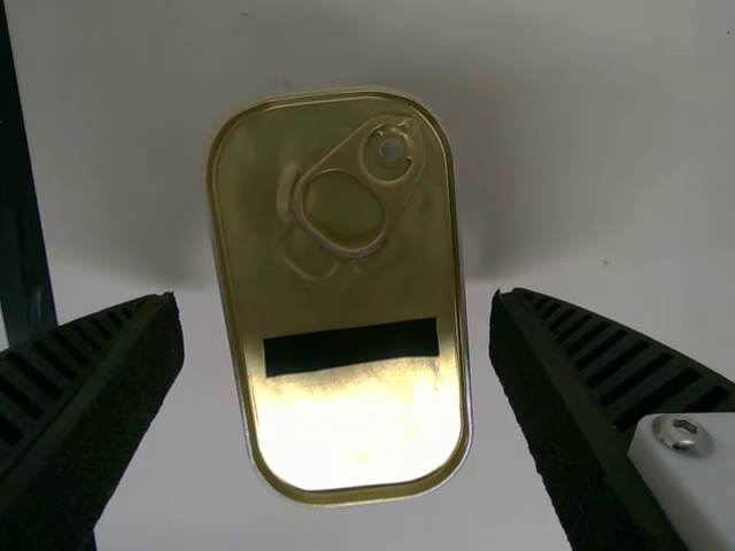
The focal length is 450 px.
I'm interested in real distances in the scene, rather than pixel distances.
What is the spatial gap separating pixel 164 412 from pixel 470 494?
0.397ft

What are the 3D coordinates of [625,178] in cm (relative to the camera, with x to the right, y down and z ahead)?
(8.7, -3.3, 15.2)

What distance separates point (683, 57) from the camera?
14.4 cm

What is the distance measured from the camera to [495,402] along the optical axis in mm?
168

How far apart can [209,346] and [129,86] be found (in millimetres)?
89

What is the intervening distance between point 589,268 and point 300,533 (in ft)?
0.49

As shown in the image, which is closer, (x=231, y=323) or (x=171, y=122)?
(x=231, y=323)

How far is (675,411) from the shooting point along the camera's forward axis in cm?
6.9

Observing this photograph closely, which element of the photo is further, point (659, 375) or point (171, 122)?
point (171, 122)

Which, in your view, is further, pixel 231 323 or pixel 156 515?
pixel 156 515

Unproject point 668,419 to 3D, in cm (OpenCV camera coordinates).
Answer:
(4.3, 2.1, 6.3)

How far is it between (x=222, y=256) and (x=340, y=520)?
0.12m

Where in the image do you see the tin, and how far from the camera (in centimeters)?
(345, 264), 10.8 centimeters

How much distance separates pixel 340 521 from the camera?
0.582 ft

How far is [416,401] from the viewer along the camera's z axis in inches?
4.52

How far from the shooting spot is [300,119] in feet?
0.33

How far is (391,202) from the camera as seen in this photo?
4.12 inches

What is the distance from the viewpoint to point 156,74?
140 mm
